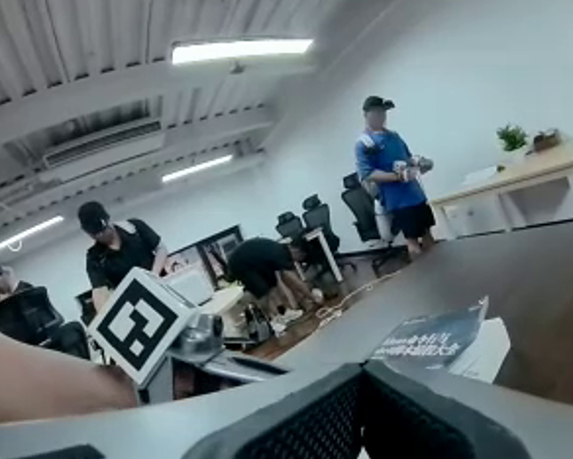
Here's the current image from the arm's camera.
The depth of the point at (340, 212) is 4576 mm.
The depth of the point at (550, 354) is 246 mm.
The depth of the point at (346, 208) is 4397 mm.
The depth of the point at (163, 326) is 213 mm.
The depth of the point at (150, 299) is 221 mm.
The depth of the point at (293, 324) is 3072 mm.
